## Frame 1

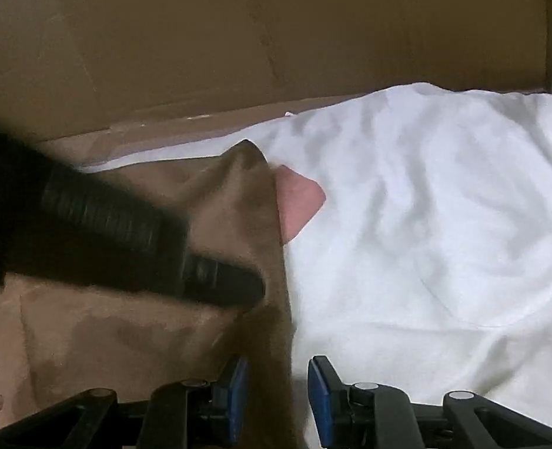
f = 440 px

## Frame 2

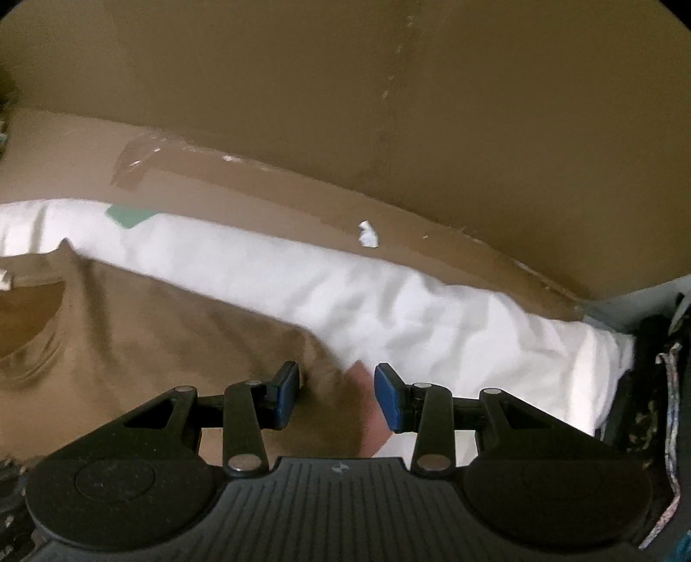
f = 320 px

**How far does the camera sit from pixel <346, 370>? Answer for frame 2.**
173 mm.

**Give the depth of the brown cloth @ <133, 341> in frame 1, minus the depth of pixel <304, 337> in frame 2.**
44 mm.

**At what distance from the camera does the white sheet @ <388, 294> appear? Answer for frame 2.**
187 mm.

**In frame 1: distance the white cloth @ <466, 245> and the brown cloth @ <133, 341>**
175 mm.

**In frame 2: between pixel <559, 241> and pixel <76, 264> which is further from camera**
Pixel <559, 241>.

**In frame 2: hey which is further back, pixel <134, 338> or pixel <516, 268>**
Pixel <516, 268>.

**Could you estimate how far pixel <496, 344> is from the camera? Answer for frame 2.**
178 mm.

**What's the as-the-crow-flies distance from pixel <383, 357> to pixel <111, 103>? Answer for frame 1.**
401 mm.

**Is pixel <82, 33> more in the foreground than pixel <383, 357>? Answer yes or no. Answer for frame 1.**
No.

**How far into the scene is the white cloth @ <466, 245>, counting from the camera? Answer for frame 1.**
200 mm.

